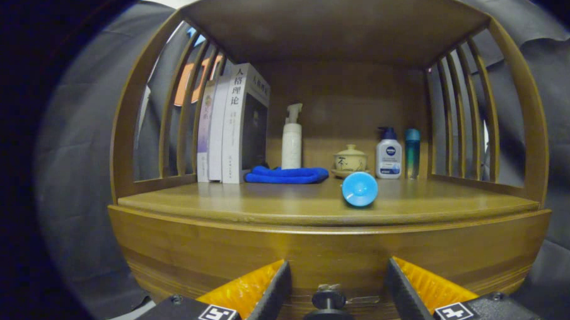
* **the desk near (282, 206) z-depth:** 17 centimeters
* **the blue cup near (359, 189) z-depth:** 16 centimeters
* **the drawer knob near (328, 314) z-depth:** 9 centimeters
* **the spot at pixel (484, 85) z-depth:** 19 centimeters
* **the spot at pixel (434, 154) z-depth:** 41 centimeters
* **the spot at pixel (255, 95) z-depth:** 43 centimeters
